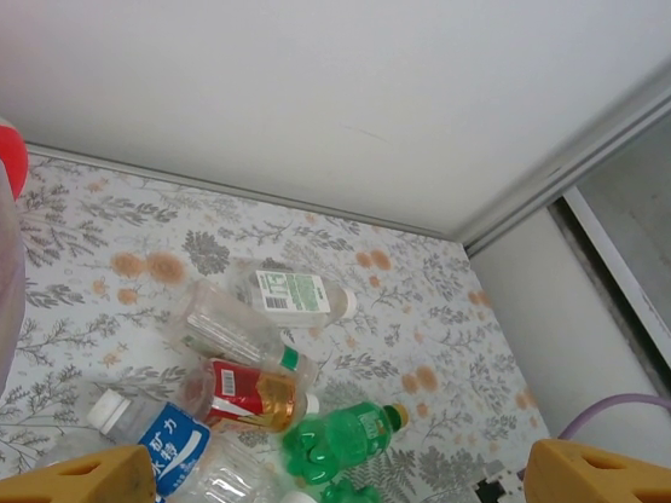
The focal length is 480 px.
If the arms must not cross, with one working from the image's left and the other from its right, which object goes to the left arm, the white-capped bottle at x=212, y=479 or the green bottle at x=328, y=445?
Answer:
the white-capped bottle
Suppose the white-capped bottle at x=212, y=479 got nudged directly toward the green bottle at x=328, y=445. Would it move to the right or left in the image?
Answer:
right
